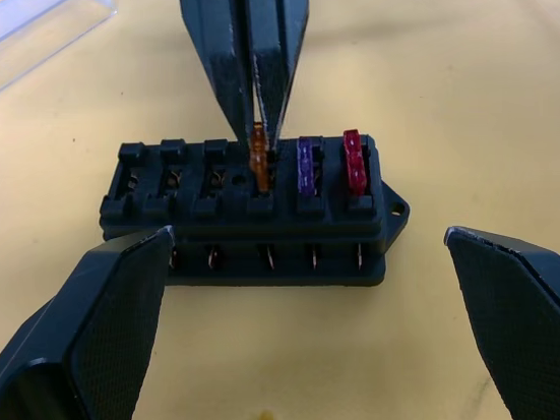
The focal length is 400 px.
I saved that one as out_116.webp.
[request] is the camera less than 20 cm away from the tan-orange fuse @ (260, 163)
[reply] Yes.
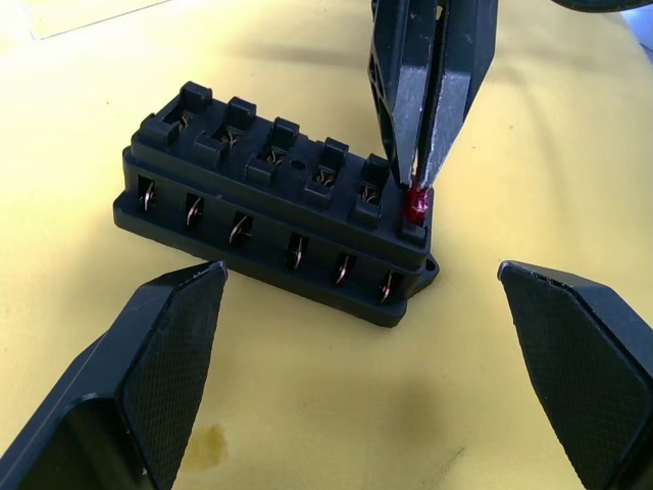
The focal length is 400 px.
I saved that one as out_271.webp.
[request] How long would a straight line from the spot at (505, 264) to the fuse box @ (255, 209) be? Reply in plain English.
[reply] A straight line from the spot at (505, 264) to the fuse box @ (255, 209) would be 6.9 cm long.
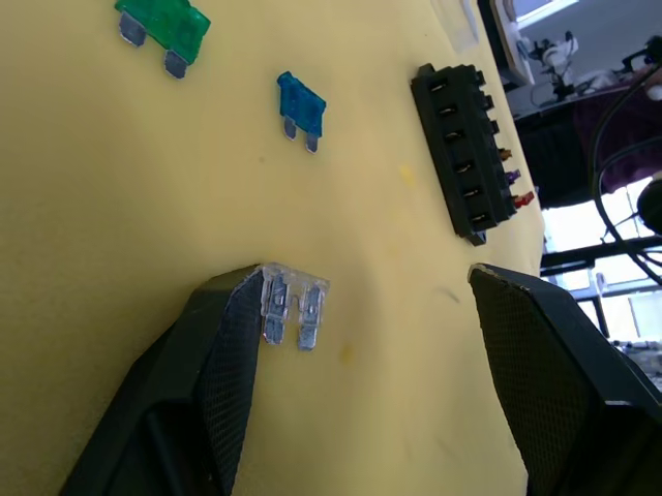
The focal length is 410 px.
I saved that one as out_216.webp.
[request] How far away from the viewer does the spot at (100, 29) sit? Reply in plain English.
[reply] The scene depth at the spot at (100, 29) is 7.7 cm.
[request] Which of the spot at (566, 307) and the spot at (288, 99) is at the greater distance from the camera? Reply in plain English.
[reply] Of the pair the spot at (566, 307) and the spot at (288, 99), the one farther out is the spot at (288, 99).
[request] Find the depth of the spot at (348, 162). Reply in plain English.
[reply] The z-distance from the camera to the spot at (348, 162) is 14.2 cm.
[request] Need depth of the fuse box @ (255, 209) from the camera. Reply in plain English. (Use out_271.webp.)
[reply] The z-distance from the camera to the fuse box @ (255, 209) is 12.0 cm.
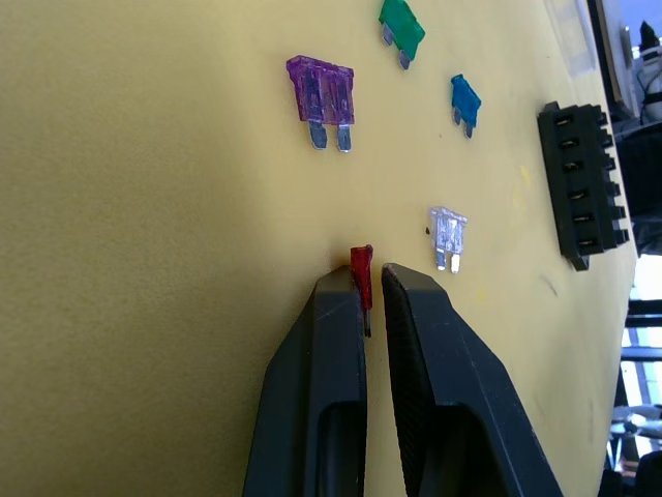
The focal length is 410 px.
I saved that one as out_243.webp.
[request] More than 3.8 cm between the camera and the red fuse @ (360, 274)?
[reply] Yes.
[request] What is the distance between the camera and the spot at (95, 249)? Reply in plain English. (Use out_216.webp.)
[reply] From the lens, the spot at (95, 249) is about 6.6 cm away.
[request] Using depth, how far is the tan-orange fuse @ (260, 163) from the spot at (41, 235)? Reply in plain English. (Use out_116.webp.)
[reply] The Euclidean distance from the tan-orange fuse @ (260, 163) to the spot at (41, 235) measures 10.1 cm.
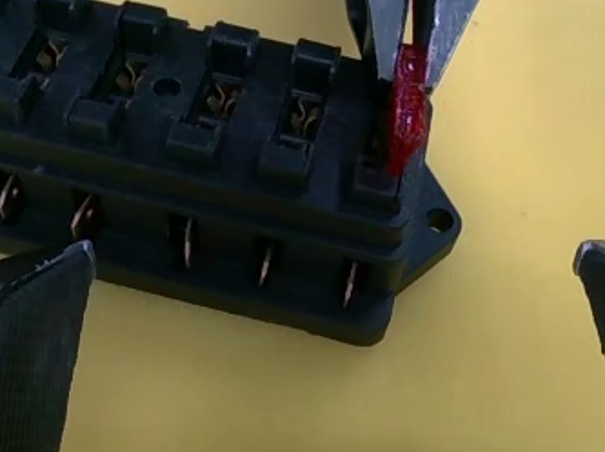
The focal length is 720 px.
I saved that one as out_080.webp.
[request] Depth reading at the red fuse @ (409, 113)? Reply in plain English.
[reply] As far as I can tell, the red fuse @ (409, 113) is 11.7 cm from the camera.
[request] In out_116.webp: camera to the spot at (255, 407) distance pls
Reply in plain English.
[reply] The spot at (255, 407) has a depth from the camera of 11.8 cm.
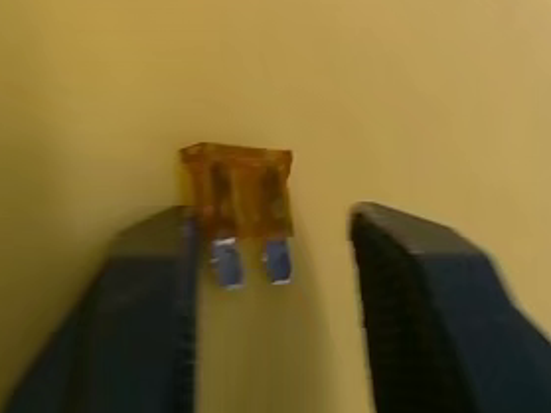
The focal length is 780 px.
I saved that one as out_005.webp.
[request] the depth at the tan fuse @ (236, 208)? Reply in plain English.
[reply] The tan fuse @ (236, 208) appears at a camera distance of 10.2 cm.
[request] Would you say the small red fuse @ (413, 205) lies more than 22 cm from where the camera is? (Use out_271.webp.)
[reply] No.
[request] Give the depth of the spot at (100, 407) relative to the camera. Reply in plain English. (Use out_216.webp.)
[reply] The estimated depth of the spot at (100, 407) from the camera is 6.2 cm.
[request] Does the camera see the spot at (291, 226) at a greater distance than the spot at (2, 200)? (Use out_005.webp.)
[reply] Yes.
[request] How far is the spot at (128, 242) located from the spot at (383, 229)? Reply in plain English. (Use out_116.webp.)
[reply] The spot at (128, 242) and the spot at (383, 229) sit about 7.3 cm from each other.
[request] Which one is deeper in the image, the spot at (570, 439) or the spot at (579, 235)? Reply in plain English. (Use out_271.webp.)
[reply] Of the spot at (579, 235) and the spot at (570, 439), the one farther from the camera is the spot at (579, 235).
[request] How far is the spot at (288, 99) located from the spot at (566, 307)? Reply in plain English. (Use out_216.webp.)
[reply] From the spot at (288, 99) to the spot at (566, 307) it is 8.9 cm.
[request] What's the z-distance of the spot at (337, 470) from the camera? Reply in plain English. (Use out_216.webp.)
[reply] The distance from the camera to the spot at (337, 470) is 9.7 cm.
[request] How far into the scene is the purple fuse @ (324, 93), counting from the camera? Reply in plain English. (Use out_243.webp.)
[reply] The photo places the purple fuse @ (324, 93) at a depth of 9.5 cm.
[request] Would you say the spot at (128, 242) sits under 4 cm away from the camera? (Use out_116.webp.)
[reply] No.
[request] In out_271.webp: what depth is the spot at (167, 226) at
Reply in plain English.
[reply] The spot at (167, 226) lies at roughly 12.8 cm from the camera.
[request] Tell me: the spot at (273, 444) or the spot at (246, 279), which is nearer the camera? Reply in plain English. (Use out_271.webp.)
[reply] For the spot at (273, 444) versus the spot at (246, 279), closer to the camera is the spot at (273, 444).
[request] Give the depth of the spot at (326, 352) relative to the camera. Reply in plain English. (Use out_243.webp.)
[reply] The depth of the spot at (326, 352) is 6.7 cm.
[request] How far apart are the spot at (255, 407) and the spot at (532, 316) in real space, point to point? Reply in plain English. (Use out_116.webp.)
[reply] The distance of the spot at (255, 407) from the spot at (532, 316) is about 8.1 cm.
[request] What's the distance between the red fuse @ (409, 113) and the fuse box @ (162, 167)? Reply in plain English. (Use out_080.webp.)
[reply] Going straight from the red fuse @ (409, 113) to the fuse box @ (162, 167) covers 4.1 cm.
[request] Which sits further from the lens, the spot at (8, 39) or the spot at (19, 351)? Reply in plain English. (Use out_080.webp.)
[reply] Depth comparison of the spot at (19, 351) and the spot at (8, 39): the farther is the spot at (8, 39).
